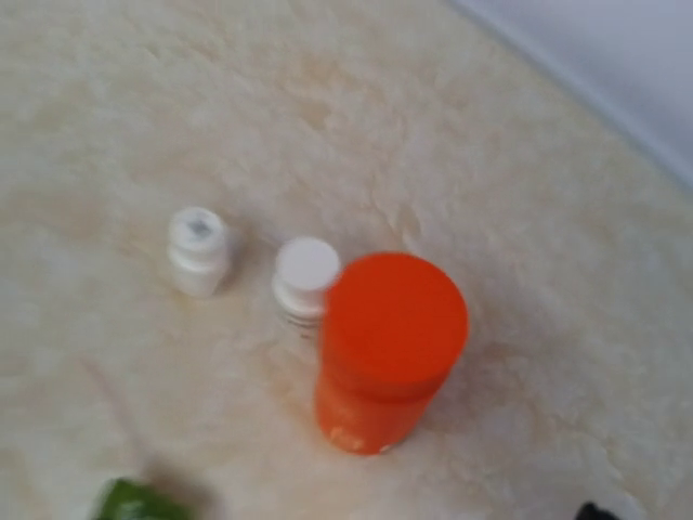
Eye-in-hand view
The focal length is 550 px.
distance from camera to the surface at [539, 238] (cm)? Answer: It's roughly 34.5 centimeters from the lens.
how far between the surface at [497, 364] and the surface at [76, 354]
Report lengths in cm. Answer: Close to 23.3 centimeters.
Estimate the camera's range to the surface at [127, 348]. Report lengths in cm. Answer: Looks like 28.8 centimeters.
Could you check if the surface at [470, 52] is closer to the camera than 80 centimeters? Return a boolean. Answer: true
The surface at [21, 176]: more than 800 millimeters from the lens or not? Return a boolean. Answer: false
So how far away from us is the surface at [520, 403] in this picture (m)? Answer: Somewhere near 0.287 meters.
